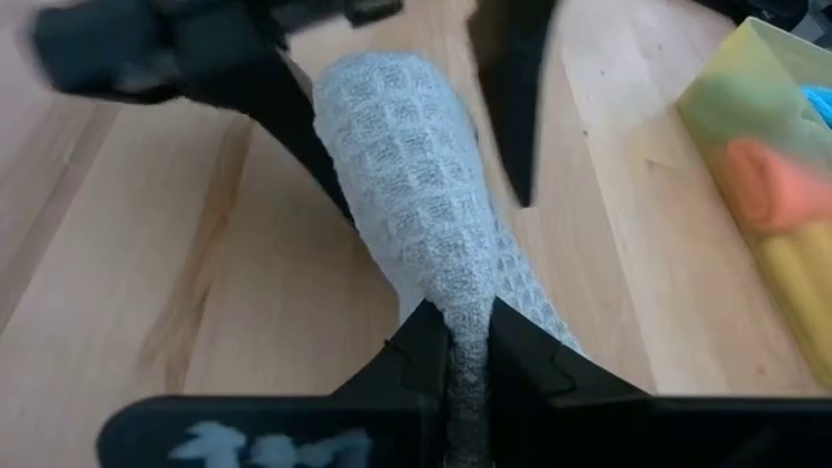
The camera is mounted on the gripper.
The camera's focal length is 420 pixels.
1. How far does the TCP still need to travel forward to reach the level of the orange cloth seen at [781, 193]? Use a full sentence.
Looking down the gripper's axis, the fingertips are behind the orange cloth seen at [781, 193] by 0.142 m.
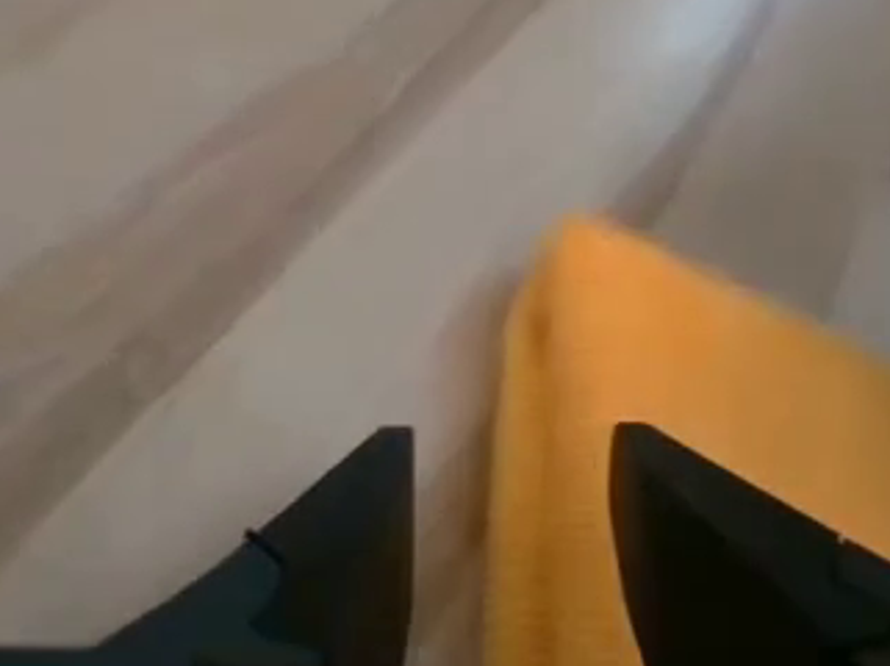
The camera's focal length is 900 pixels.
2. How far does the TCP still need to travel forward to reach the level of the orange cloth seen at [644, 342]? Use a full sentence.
Looking down the gripper's axis, the fingertips are behind the orange cloth seen at [644, 342] by 0.049 m.
